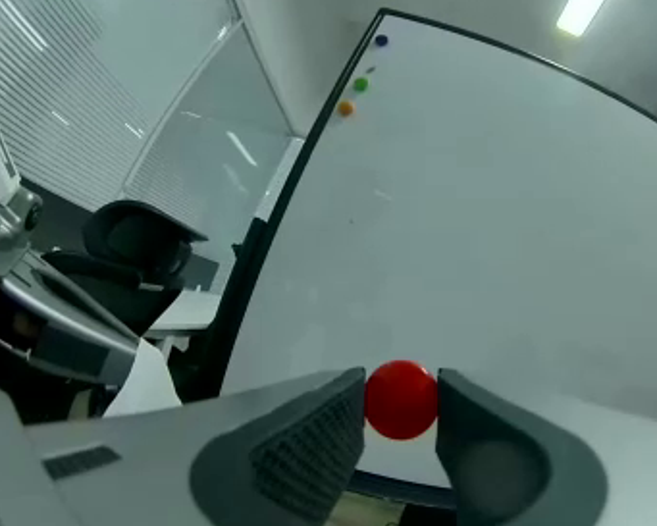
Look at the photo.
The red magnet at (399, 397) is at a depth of 10.9 cm.
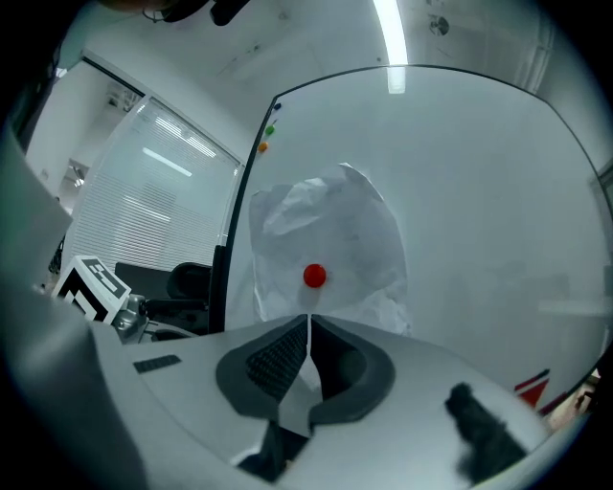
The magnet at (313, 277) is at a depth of 17.5 cm.
